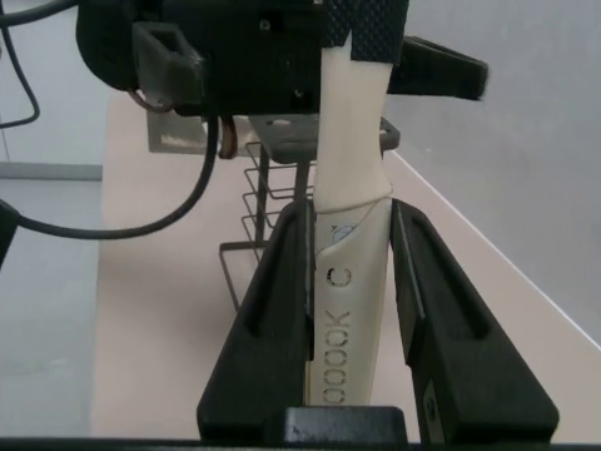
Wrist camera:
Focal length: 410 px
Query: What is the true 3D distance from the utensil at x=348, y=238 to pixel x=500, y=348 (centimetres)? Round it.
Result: Close to 5 centimetres.
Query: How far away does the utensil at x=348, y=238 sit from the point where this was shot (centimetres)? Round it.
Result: I'd say 11 centimetres.
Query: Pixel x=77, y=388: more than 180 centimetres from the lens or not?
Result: no
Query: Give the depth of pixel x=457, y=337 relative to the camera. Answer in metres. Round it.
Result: Maybe 0.08 metres.
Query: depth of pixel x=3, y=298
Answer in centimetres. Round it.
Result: The camera is 135 centimetres from pixel x=3, y=298.
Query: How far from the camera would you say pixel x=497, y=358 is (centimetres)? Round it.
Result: Approximately 7 centimetres.
